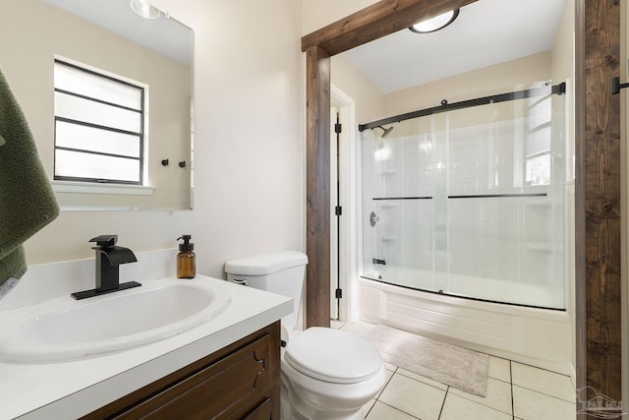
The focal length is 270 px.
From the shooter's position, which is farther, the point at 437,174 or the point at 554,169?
the point at 437,174

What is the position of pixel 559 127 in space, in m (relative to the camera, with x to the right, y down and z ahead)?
(1.81, -0.61, 2.00)

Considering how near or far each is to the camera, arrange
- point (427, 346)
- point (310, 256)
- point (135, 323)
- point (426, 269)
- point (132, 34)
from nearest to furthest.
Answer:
point (135, 323)
point (132, 34)
point (310, 256)
point (427, 346)
point (426, 269)

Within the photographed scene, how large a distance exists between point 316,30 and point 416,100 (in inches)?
76.5

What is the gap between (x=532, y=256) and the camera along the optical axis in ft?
7.14

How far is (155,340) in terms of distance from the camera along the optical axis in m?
0.53

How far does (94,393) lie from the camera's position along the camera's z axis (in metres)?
0.41

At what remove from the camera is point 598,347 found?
101cm

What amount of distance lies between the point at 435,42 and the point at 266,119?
1.84m

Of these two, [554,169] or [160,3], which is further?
[554,169]

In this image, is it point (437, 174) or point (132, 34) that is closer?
point (132, 34)

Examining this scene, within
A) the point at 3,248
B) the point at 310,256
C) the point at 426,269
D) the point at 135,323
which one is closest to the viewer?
the point at 3,248

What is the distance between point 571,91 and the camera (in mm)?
1844

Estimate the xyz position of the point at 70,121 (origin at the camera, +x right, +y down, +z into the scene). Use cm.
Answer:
(-77, -28, 86)

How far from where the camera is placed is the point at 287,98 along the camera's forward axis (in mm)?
1675

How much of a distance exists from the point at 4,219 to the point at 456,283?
2672 mm

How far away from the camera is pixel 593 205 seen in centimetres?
103

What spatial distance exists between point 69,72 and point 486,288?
2.85m

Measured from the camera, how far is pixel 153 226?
3.42ft

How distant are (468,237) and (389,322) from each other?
1063 millimetres

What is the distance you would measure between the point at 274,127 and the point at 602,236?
155cm

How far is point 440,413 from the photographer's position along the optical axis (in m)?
1.40

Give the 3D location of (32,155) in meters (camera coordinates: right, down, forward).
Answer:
(-0.50, -0.10, 0.49)
